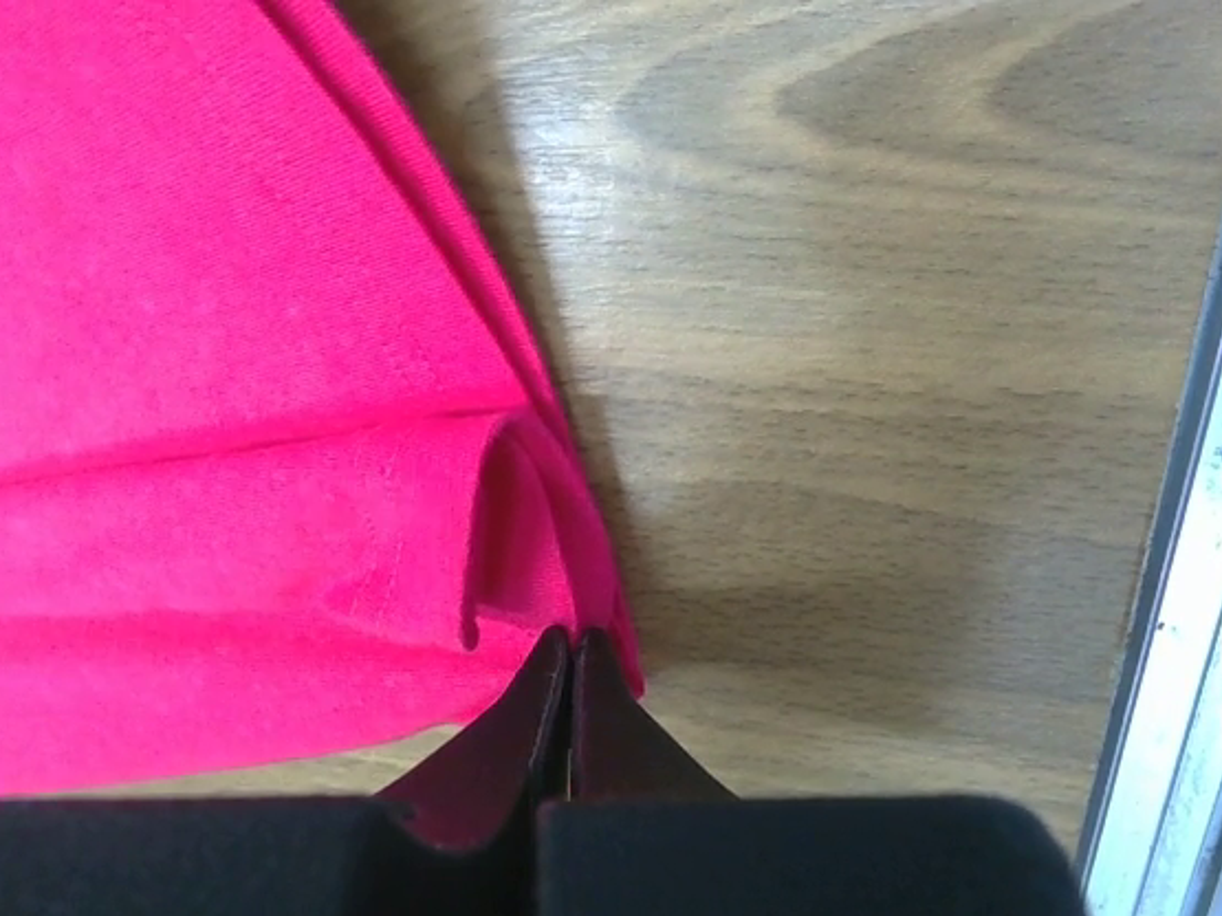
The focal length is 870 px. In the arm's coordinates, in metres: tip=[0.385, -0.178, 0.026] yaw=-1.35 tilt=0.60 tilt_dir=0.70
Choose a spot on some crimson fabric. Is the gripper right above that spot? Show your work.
Crimson fabric: at (243, 494)
Spot straight below the gripper: (588, 628)
Offset right in the image ~ -0.060 m
Offset up in the image ~ 0.024 m
Image right, in the arm's axes = (cos(yaw), sin(yaw)) = (cos(-1.35), sin(-1.35)) = (0.219, -0.976)
Image up, in the arm's axes = (-sin(yaw), cos(yaw)) = (0.976, 0.219)
Move = offset right * image right + offset up * image up = -0.060 * (0.219, -0.976) + 0.024 * (0.976, 0.219) = (0.010, 0.064) m
Target = tip + move = (0.385, -0.178) + (0.010, 0.064) = (0.395, -0.114) m
Length of the move = sqrt(0.010**2 + 0.064**2) = 0.065 m
Lined up (within 0.02 m)? 0.065 >= 0.02, so no
